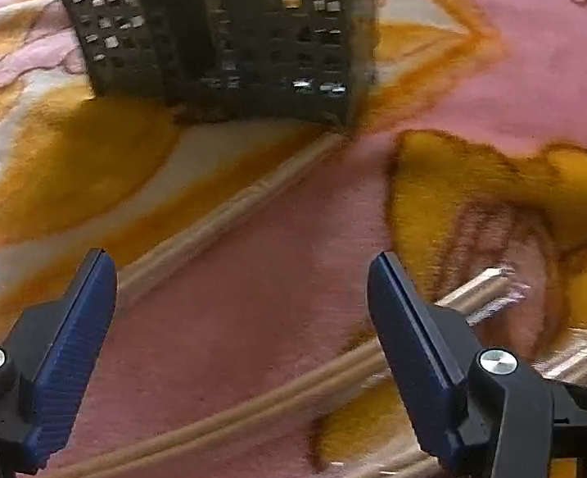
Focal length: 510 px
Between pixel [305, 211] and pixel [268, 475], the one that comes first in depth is pixel [268, 475].
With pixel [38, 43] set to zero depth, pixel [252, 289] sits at -0.156 meters.
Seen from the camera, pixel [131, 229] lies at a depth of 0.226 meters.
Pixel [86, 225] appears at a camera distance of 0.230 meters.
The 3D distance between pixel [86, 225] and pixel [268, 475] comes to 0.146 meters.
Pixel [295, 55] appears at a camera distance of 0.228 meters.
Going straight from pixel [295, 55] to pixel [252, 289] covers 0.111 meters.
